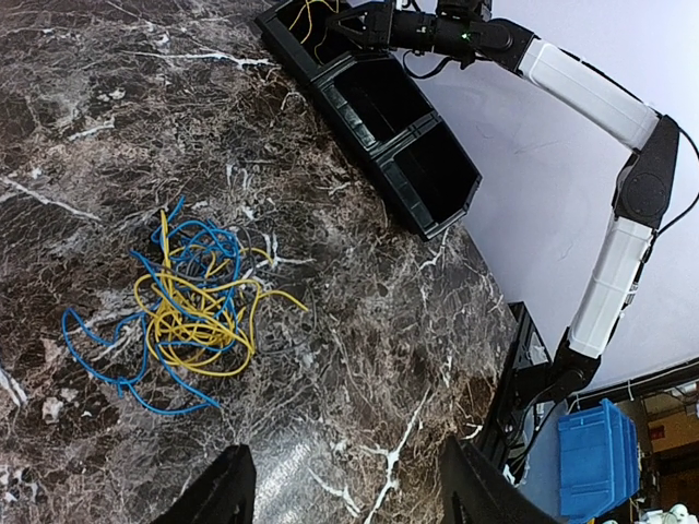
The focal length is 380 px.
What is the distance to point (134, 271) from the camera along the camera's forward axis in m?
0.23

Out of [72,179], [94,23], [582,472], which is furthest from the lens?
[582,472]

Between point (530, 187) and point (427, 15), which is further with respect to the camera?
point (530, 187)

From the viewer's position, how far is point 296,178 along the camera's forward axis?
38.0cm

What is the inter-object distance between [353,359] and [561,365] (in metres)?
0.32

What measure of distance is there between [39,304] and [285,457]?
205mm

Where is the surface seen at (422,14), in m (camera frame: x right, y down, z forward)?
(0.108, -0.330, 0.413)

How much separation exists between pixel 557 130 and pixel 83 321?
0.68 m

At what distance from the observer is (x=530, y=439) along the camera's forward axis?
20.06 inches

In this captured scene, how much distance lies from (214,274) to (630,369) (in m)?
0.82

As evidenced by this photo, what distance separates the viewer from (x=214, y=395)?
0.24 metres

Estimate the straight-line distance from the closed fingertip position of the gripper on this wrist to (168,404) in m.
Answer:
0.17

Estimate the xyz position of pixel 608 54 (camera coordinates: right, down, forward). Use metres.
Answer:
(0.434, -0.339, 0.431)

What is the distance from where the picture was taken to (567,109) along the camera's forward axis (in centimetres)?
51.0

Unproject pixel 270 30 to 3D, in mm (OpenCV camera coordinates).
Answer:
(-87, -291, 400)

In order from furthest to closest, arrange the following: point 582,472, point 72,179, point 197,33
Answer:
point 582,472 → point 197,33 → point 72,179

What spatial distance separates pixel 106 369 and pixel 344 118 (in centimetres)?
36.2

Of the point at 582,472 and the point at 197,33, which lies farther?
the point at 582,472

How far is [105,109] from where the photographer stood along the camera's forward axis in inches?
9.98

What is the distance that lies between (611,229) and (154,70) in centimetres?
52.8

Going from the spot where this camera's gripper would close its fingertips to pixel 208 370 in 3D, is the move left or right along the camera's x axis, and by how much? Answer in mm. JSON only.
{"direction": "left", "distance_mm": 95}

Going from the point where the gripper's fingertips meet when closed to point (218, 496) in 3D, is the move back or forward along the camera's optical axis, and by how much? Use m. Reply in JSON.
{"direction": "back", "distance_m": 0.028}

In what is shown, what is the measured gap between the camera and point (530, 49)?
357 millimetres

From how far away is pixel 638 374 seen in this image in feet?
1.98

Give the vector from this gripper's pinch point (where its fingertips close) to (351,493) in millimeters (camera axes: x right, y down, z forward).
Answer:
(7, 143, 187)

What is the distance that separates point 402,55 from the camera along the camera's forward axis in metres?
0.62

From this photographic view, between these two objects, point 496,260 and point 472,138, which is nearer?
point 472,138
